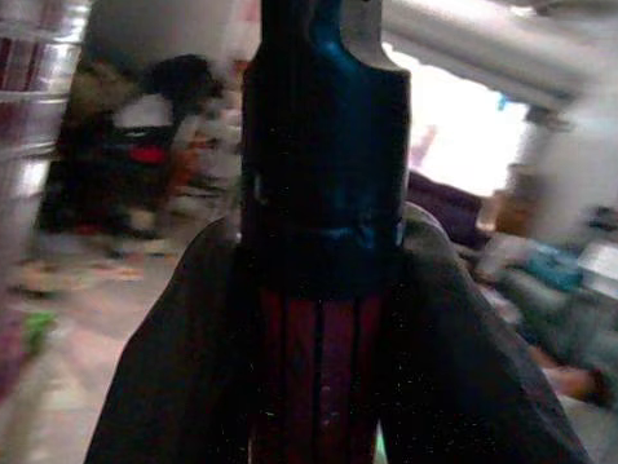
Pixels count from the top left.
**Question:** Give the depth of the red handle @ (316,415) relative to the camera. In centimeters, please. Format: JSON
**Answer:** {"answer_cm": 7.9}

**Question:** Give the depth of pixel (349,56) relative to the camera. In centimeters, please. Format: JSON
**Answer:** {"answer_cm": 6.0}

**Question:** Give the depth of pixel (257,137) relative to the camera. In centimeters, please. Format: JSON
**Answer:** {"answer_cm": 6.6}

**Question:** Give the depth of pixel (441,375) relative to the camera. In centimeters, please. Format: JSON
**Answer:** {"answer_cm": 6.3}

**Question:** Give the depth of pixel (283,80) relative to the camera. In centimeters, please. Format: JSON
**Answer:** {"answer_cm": 6.1}

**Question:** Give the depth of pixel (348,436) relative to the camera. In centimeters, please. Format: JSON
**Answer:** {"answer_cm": 8.1}

